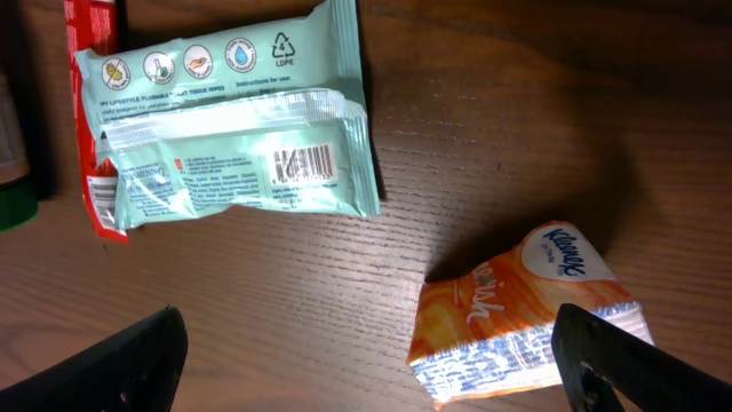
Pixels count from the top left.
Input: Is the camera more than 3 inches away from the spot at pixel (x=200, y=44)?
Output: yes
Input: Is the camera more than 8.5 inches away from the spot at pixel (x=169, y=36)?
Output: no
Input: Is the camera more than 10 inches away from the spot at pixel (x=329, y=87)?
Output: no
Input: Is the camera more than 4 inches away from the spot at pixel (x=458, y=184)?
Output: yes
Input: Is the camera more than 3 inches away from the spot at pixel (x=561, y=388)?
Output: yes
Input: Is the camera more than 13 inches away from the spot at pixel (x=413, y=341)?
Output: no
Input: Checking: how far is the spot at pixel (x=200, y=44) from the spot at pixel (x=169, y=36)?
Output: ~1.4 inches
